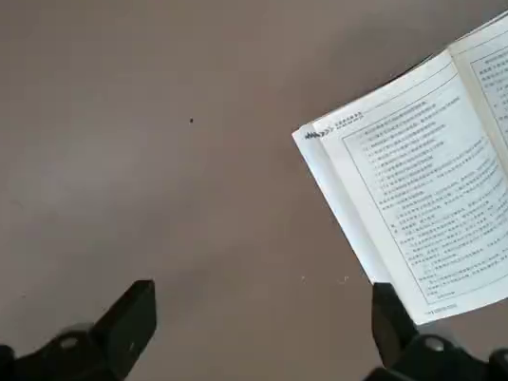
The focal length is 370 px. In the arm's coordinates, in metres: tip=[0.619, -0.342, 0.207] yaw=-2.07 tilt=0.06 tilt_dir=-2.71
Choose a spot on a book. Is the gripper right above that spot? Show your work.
Book: pixel (449, 172)
Where the gripper would land: (269, 184)
Gap right in the picture ≈ 0.160 m
Gap up in the picture ≈ 0.017 m
Picture right, in the arm's axes = (cos(yaw), sin(yaw)) = (cos(-2.07), sin(-2.07)) = (-0.479, -0.878)
Picture up, in the arm's axes = (-sin(yaw), cos(yaw)) = (0.878, -0.479)
Move = gap right × picture right + gap up × picture up = 0.160 × (-0.479, -0.878) + 0.017 × (0.878, -0.479) = (-0.062, -0.149) m
Goal = tip + move = (0.619, -0.342) + (-0.062, -0.149) = (0.557, -0.491) m
Length of the move = √((-0.062)² + (-0.149)²) = 0.161 m
Lined up (within 0.02 m)? 0.161 ≥ 0.02, so no
